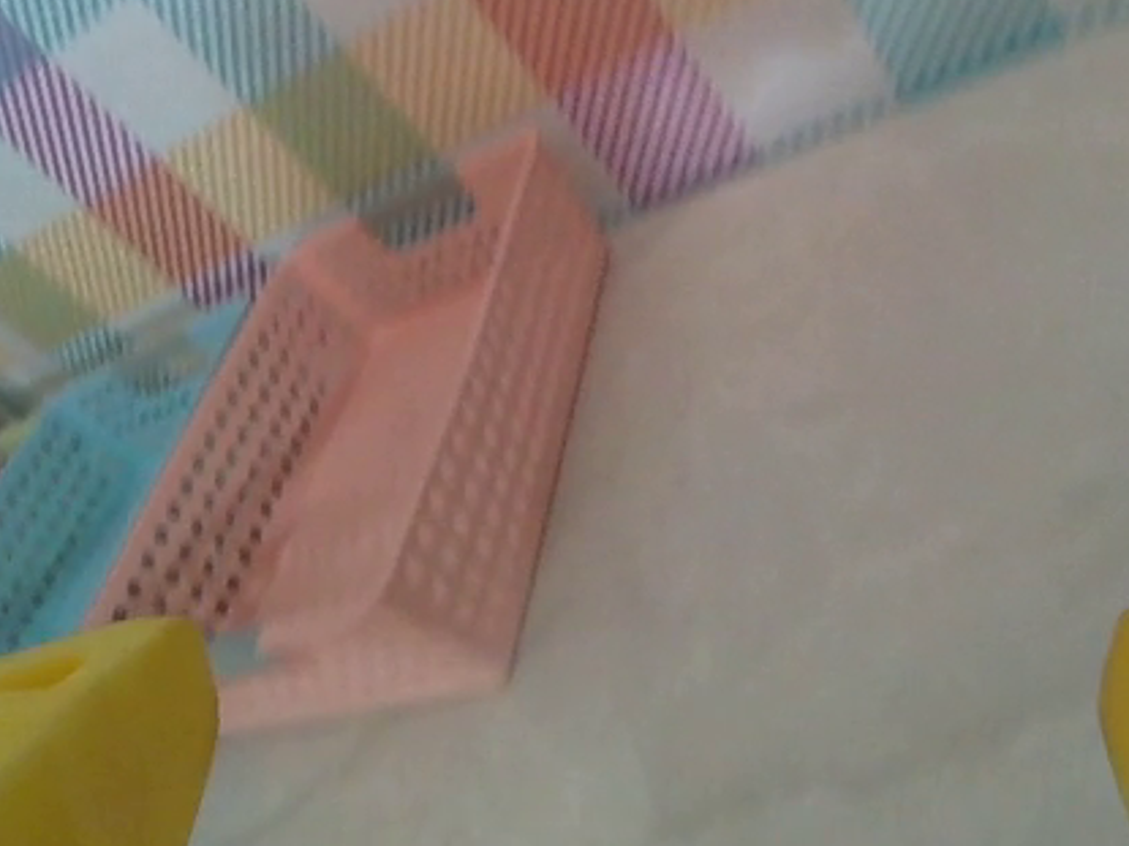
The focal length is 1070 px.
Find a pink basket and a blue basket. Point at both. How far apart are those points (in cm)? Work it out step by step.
Pink basket: pixel (344, 518), depth ≈ 57.5 cm
Blue basket: pixel (17, 580), depth ≈ 66.9 cm
Difference across the image ≈ 24.1 cm
Depth difference = 66.9 - 57.5 = 9.4 cm
Total distance = sqrt(difference across the image^2 + depth difference^2) = sqrt(24.1^2 + 9.4^2) = 25.9 cm
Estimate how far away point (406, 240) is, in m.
0.654
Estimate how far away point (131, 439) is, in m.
0.735
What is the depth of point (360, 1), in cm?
59.2
